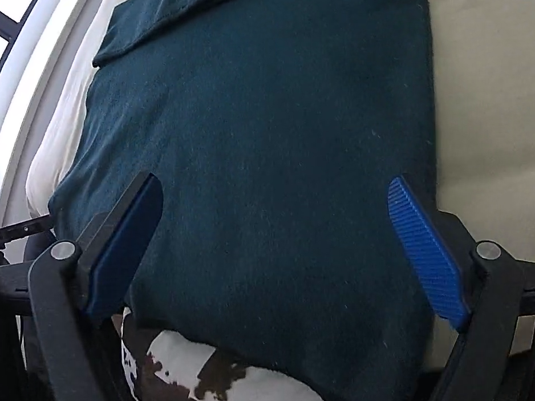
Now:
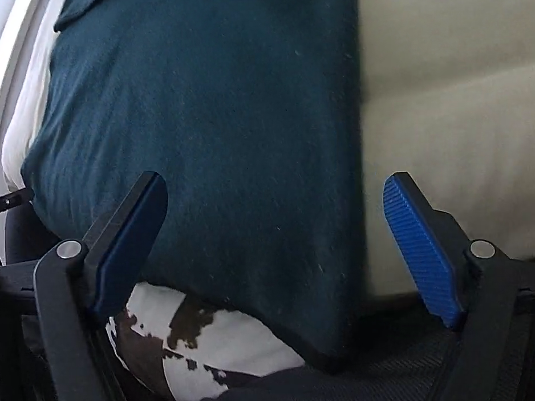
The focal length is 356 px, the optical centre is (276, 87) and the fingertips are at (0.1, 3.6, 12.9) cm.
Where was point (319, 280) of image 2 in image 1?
[383, 356]
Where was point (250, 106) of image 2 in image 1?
[320, 182]
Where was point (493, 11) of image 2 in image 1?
out of view
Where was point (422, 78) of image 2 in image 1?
[498, 165]
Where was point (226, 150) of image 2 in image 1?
[292, 225]
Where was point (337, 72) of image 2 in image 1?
[418, 158]
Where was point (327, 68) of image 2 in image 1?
[407, 153]
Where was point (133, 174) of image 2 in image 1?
[182, 232]
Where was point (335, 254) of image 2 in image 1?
[404, 334]
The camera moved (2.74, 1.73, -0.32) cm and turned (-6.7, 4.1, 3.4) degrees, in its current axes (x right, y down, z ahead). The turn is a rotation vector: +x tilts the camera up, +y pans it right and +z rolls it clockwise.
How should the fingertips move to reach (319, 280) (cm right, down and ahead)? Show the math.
Same point in image 1: (383, 356)
Lens distortion: too large to triangulate
Depth ≈ 14.8 cm
Right of the camera ≈ 2.0 cm
Down from the camera ≈ 9.0 cm
From the fingertips = (right, down, depth) − fingertips = (2.0, 9.0, 14.8) − (0.1, 3.6, 12.9) = (1.9, 5.4, 1.9) cm
Between the fingers? no
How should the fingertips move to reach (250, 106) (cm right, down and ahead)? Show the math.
Same point in image 1: (320, 182)
Lens distortion: small
Without the rotation = (320, 182) rotated by (6.7, -4.1, -3.4) degrees = (298, 136)
Disparity in x = 298 − 250 = 48 px
Pixels from centre = 298 − 276 = 22 px
Depth = (focal length × move right − pixels from centre × move ahead) ÷ disparity = (356 × 2.74 − 22 × (-0.32)) ÷ 48 = (975.44 − (-7.04)) ÷ 48 = 982.48 ÷ 48 = 20.5 cm
Right of the camera = (x − centre x) × depth ÷ focal length = (250 − 276) × 20.5 ÷ 356 = -1.5 cm
Down from the camera = (y − centre y) × depth ÷ focal length = (106 − 87) × 20.5 ÷ 356 = 1.1 cm
From the fingertips = (right, down, depth) − fingertips = (-1.5, 1.1, 20.5) − (0.1, 3.6, 12.9) = (-1.6, -2.5, 7.6) cm
Between the fingers? no
